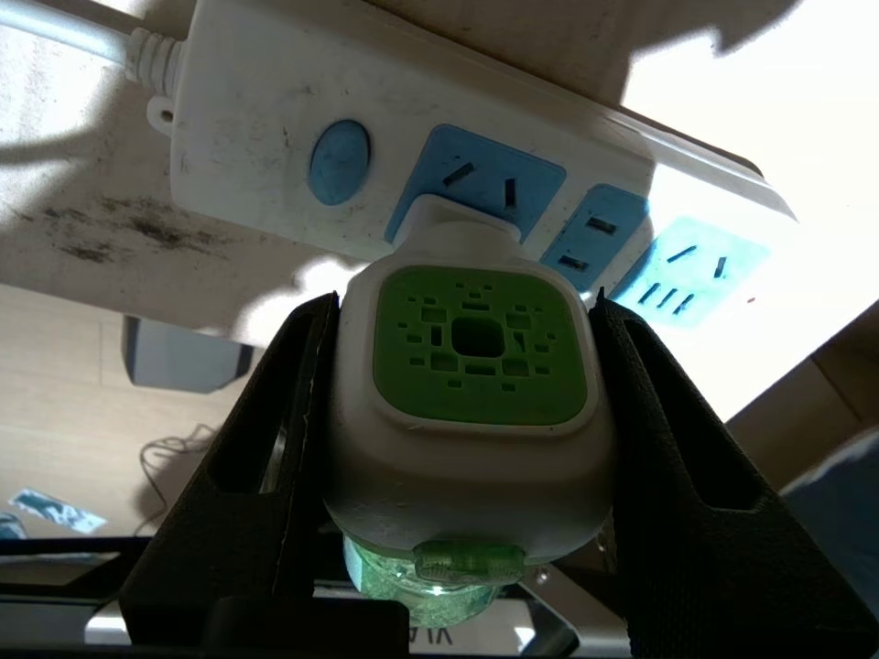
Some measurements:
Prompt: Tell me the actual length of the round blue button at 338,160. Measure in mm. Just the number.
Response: 21

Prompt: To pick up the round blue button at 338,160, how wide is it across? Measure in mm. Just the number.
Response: 14

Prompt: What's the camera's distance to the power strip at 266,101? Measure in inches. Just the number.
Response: 5.1

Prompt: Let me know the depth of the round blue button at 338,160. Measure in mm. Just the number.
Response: 138

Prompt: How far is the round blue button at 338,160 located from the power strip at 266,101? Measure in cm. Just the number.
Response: 2.0

